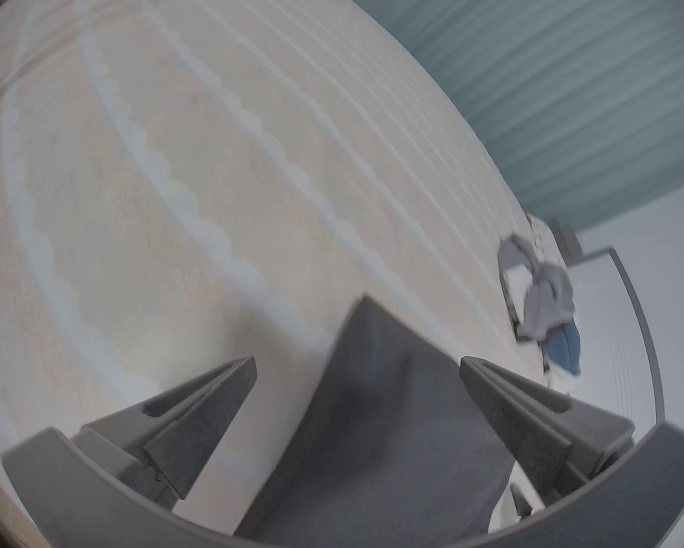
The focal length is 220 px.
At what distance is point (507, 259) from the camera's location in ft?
1.178

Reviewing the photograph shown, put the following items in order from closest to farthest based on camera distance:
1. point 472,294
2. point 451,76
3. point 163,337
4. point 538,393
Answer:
point 538,393
point 163,337
point 472,294
point 451,76

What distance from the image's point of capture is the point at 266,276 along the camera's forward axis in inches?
4.75

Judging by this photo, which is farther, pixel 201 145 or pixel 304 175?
pixel 304 175

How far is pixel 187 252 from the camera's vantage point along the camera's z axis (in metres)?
0.099

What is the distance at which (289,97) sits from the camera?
166mm

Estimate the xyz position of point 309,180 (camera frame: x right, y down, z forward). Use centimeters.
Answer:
(-2.5, -6.9, 15.5)

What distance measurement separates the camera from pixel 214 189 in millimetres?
113

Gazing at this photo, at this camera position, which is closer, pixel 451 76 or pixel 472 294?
pixel 472 294

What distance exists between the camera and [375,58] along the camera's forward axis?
0.348 meters

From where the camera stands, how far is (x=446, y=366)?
16.0cm

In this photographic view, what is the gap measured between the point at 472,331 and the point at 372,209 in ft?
0.608

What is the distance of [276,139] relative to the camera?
0.147 meters

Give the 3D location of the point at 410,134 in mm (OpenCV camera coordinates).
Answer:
(105, -215, 292)

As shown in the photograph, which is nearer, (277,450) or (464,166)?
(277,450)

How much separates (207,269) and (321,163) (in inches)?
4.70

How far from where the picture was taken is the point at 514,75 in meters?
0.700

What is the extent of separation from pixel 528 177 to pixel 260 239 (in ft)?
5.428

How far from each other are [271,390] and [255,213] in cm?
9.9

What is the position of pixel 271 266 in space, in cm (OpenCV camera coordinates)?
(-4.0, -0.4, 12.4)

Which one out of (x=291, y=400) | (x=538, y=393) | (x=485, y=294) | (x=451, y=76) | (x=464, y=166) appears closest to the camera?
(x=538, y=393)

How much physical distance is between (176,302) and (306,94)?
0.218m

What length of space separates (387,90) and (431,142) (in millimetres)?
123
